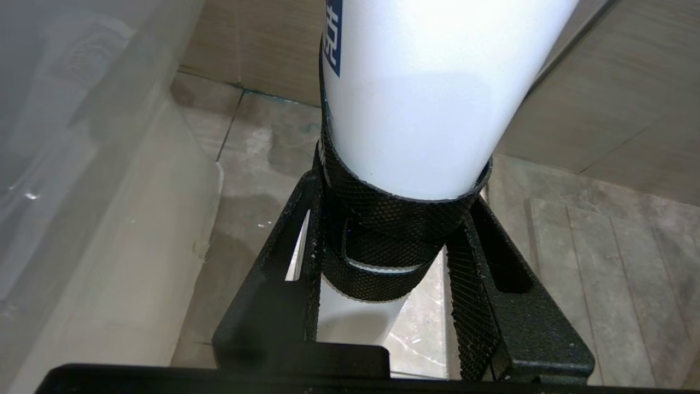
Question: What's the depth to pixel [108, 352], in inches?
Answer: 9.7 inches.

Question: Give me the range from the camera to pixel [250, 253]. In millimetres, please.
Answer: Close to 445 millimetres.

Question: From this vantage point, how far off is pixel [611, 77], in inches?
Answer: It's about 17.0 inches away.

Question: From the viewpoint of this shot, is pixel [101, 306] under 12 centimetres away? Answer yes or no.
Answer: No.

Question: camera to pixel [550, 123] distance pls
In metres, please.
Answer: Roughly 0.518 metres from the viewpoint.

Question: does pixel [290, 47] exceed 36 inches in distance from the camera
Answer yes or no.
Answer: No.

